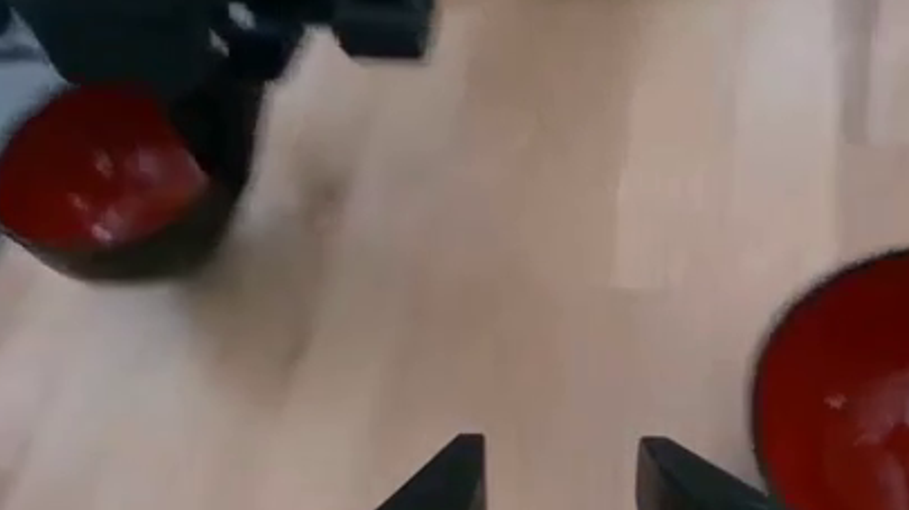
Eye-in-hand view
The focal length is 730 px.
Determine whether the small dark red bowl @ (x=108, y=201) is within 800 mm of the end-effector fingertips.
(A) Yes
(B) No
A
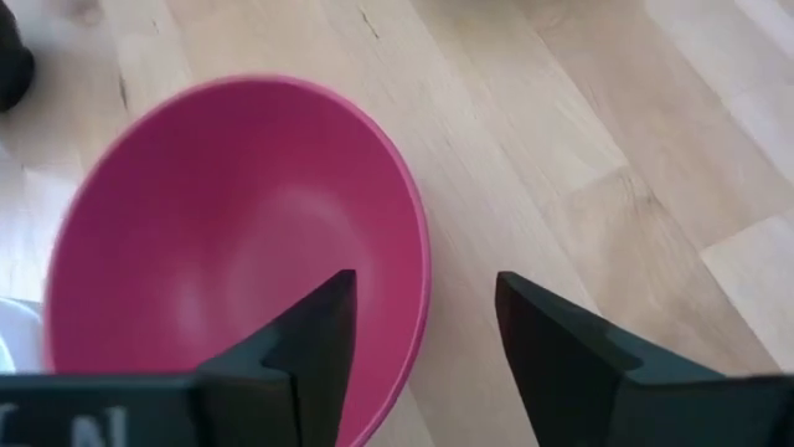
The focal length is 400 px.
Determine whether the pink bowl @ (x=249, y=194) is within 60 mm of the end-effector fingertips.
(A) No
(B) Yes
A
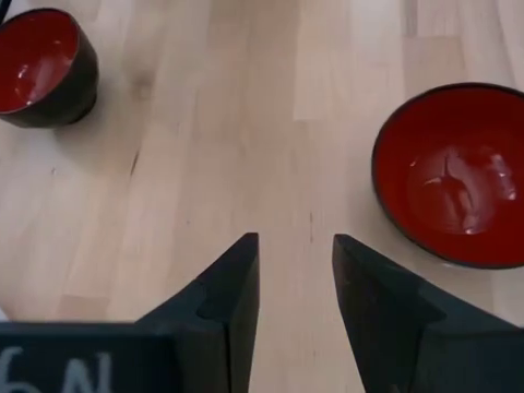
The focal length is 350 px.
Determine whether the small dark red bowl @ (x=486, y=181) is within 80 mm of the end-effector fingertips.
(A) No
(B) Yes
A
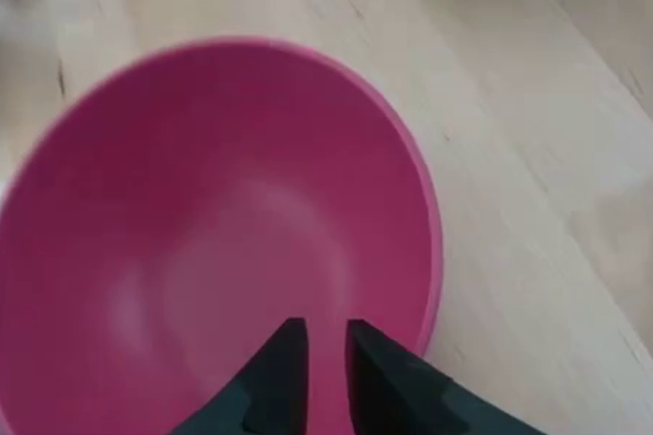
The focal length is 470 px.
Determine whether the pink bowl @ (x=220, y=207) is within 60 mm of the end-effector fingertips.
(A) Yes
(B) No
B
